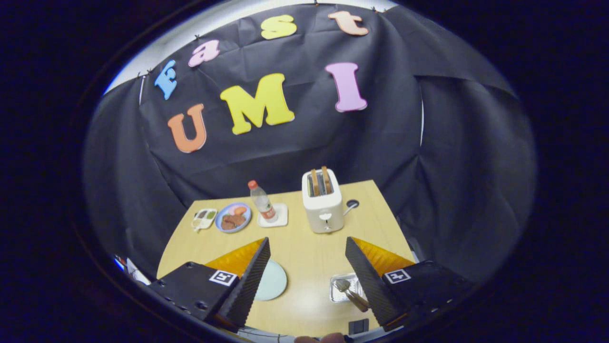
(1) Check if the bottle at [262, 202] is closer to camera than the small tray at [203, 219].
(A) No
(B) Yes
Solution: B
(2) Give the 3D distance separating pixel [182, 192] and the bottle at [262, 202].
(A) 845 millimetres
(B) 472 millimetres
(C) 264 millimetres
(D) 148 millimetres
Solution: A
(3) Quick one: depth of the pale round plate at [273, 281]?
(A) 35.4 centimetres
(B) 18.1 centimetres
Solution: A
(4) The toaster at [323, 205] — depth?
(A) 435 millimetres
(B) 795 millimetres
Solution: A
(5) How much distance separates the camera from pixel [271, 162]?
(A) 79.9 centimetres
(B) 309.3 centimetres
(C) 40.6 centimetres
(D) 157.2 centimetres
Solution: A
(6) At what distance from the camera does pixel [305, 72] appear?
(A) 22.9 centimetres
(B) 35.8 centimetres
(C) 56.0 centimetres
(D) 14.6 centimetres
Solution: C
